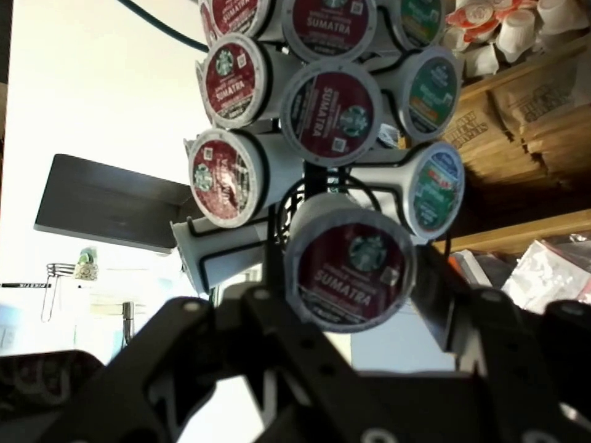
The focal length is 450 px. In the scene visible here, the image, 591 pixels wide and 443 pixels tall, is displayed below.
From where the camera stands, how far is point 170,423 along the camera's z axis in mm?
97

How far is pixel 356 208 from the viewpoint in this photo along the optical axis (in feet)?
0.518

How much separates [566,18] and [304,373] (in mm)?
444

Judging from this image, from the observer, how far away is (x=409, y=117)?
24.3cm

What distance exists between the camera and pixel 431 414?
87 mm

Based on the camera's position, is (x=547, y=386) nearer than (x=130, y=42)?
Yes

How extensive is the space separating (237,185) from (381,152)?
0.079 meters

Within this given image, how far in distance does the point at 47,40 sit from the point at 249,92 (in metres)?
0.428

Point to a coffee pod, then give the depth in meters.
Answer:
[342, 270], 0.160 meters

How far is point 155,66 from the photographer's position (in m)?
0.569

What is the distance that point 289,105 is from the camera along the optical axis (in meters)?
0.213

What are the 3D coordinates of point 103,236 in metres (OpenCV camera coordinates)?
(-0.546, 0.043, 1.249)

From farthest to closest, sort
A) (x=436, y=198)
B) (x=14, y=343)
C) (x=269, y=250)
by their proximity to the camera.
1. (x=14, y=343)
2. (x=436, y=198)
3. (x=269, y=250)

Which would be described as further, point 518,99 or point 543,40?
point 543,40

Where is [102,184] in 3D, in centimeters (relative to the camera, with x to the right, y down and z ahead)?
(-40.4, -7.7, 92.2)

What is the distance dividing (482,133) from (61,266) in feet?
5.388

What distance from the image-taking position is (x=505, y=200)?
0.476m

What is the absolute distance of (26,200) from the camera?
1014mm
